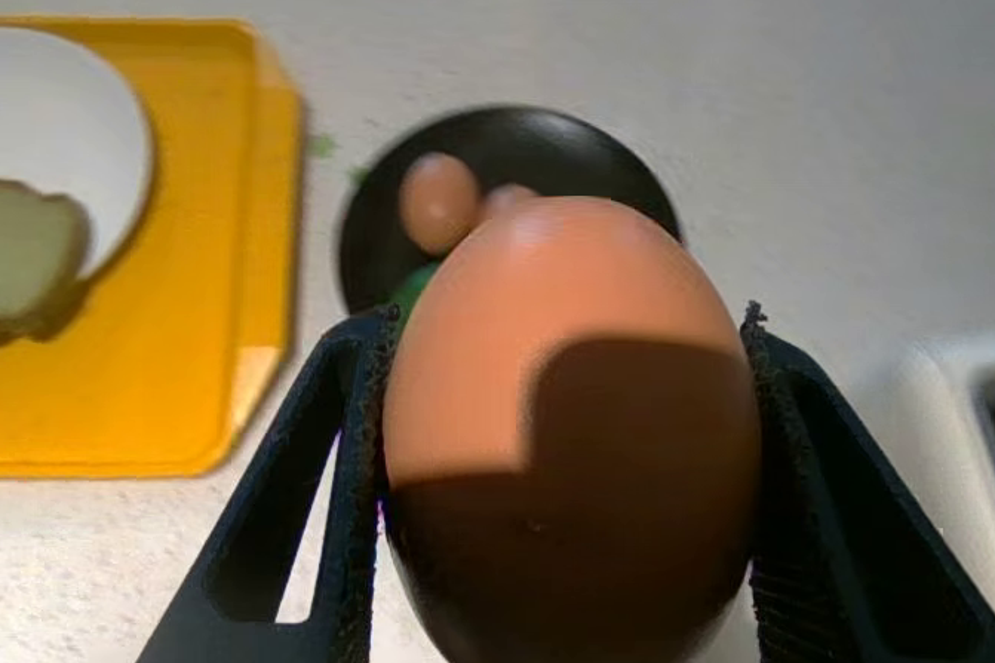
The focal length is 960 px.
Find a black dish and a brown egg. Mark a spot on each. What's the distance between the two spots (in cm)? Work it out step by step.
Black dish: at (531, 147), depth: about 57.7 cm
Brown egg: at (570, 407), depth: about 8.9 cm
Gap in the image plane: about 15.7 cm
Depth gap = 57.7 - 8.9 = 48.8 cm
Distance = sqrt(gap in the image plane^2 + depth gap^2) = sqrt(15.7^2 + 48.8^2) = 51.3 cm
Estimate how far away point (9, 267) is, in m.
0.516
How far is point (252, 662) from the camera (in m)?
0.075
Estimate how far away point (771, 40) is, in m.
0.625
